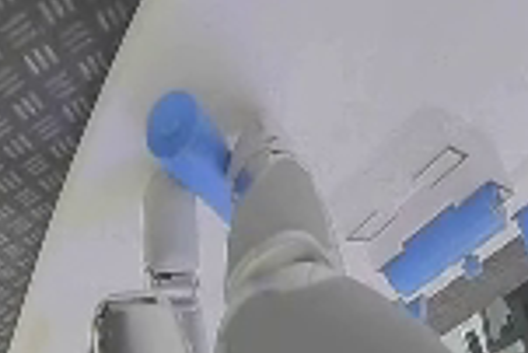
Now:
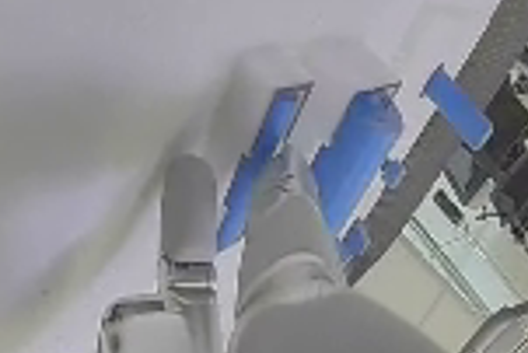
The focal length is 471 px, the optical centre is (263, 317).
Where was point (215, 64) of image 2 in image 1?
[420, 104]
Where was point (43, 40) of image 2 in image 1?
[362, 22]
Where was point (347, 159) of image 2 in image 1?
[467, 222]
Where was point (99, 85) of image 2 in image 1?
[366, 71]
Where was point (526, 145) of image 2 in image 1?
out of view
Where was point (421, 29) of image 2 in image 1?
out of view
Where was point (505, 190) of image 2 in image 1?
out of view
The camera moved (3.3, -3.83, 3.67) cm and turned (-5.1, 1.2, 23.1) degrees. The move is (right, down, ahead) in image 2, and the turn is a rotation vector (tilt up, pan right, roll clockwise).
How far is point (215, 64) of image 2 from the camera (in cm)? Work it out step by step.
Match in image 1: (420, 104)
Lens distortion: too large to triangulate
Depth by eye ≈ 10.9 cm
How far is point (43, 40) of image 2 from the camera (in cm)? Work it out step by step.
Match in image 1: (362, 22)
Lens distortion: too large to triangulate
Depth by eye ≈ 7.0 cm
